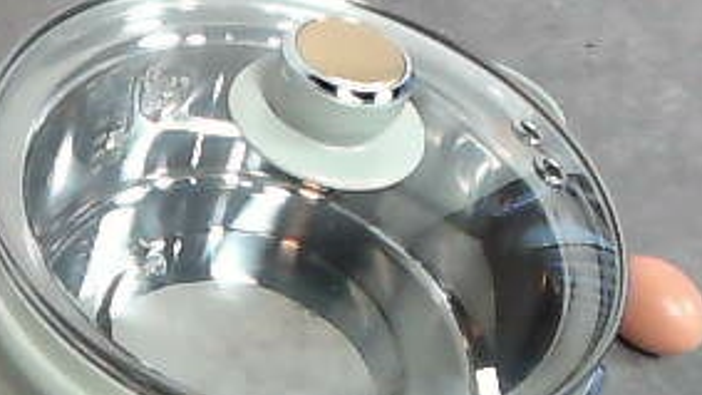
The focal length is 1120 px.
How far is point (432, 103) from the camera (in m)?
0.482
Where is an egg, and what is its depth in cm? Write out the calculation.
Pixel: (666, 309)
Opposite edges: (660, 354), (672, 263)
Span in the image = √((672 - 660)² + (354 - 263)²) = 92 px
Actual span ≈ 4.8 cm
Distance from the camera = focal length × actual span / span in the image = 1120 × 4.8 / 92 = 58.4 cm
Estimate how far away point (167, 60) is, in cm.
46.8
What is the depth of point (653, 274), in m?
0.579
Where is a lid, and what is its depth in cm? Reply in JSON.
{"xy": [308, 222], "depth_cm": 51.3}
